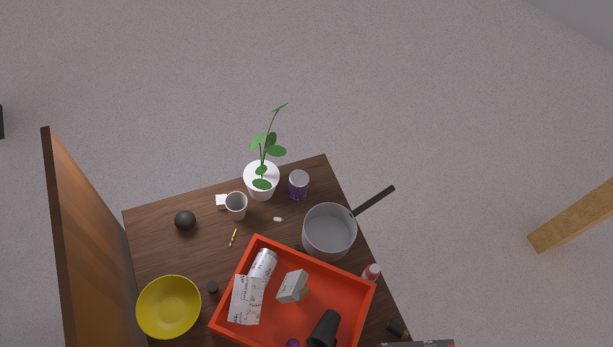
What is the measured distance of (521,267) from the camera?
7.982 feet

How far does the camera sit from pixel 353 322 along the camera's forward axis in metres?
1.289

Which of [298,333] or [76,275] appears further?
[298,333]

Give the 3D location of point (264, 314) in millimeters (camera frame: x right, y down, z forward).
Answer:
(-124, 420, 1277)

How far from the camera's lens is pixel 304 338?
125.4 centimetres

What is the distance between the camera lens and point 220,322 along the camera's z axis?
1.255 meters

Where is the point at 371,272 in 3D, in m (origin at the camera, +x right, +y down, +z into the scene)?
(0.193, 0.291, 1.268)

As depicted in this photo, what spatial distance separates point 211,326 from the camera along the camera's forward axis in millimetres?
1179

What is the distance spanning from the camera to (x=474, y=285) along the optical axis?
2.354 metres

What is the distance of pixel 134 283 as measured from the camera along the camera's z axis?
1434mm

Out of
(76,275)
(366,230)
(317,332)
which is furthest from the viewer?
(366,230)

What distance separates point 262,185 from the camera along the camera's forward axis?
1.274m

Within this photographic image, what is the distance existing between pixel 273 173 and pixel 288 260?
28.4 centimetres

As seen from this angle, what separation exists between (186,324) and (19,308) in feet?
4.514

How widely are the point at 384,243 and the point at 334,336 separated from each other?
129.8 cm

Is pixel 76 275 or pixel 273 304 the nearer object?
pixel 76 275

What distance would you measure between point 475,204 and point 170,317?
6.500 ft

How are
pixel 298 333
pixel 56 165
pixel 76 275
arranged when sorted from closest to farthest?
pixel 76 275 → pixel 56 165 → pixel 298 333

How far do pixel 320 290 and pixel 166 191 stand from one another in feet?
4.723

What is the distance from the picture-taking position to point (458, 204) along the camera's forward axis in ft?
8.526

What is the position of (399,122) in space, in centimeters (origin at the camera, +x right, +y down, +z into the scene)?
(62.1, -34.1, 287.2)

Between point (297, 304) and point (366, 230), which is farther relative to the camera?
point (366, 230)

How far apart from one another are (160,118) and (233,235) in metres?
1.588
